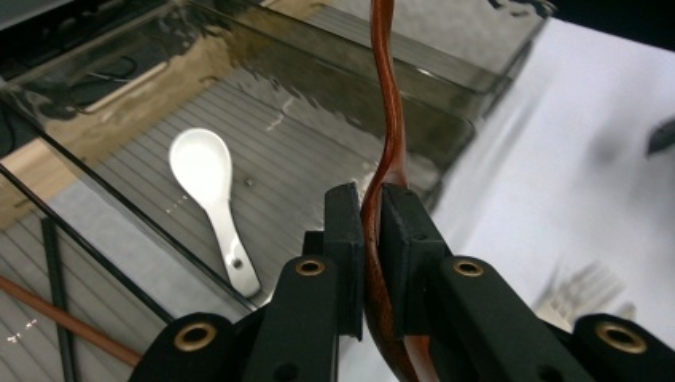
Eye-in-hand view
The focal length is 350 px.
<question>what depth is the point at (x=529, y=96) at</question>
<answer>Approx. 13.0 inches</answer>
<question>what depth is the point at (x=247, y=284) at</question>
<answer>Approx. 8.3 inches</answer>
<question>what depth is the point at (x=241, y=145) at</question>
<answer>Approx. 11.3 inches</answer>
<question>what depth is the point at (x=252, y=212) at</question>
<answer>Approx. 9.9 inches</answer>
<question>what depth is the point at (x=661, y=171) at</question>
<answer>Approx. 11.0 inches</answer>
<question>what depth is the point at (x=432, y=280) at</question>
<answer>Approx. 2.9 inches</answer>
